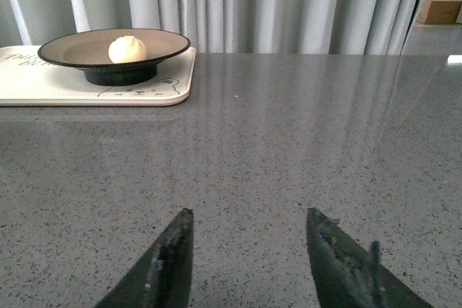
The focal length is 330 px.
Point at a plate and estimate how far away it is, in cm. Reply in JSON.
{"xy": [81, 50], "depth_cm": 52.8}
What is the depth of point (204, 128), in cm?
37.6
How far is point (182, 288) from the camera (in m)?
0.083
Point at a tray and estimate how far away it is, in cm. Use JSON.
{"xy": [9, 76], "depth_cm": 52.1}
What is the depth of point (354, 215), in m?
0.249
